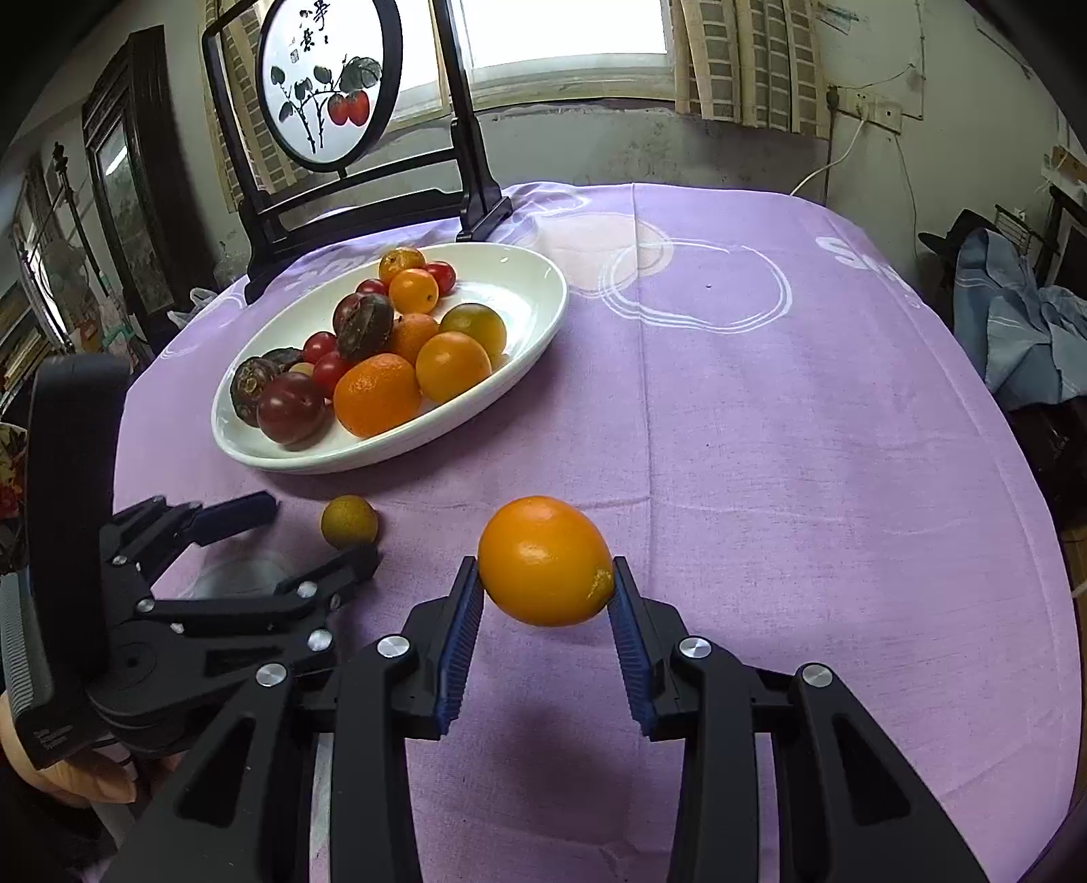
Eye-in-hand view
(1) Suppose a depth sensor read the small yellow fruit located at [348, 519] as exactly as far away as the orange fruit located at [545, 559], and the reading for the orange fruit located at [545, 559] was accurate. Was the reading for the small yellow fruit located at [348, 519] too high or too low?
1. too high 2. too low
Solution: 2.
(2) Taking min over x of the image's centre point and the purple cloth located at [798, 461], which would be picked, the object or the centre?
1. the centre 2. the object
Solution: 1.
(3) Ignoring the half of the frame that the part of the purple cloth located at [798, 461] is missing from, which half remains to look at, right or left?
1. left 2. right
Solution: 2.
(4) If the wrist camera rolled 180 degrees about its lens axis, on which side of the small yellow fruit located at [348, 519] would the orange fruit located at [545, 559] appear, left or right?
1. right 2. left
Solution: 2.
